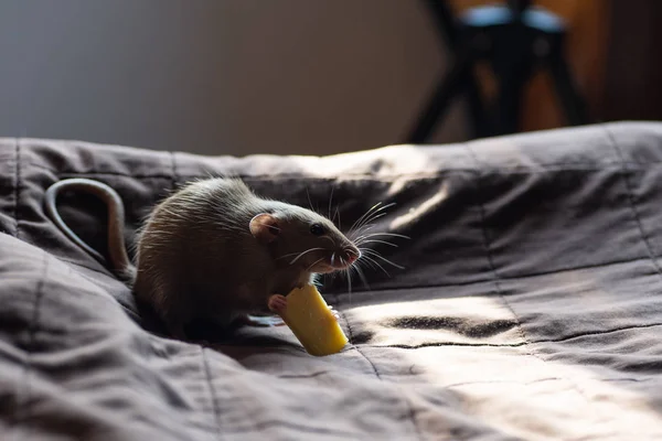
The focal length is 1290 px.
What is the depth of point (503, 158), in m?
0.863
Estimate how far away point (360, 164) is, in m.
0.855
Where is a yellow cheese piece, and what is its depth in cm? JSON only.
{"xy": [312, 322], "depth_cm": 71.0}
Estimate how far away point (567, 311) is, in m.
0.755
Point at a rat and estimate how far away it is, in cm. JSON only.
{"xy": [215, 250], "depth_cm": 72.6}
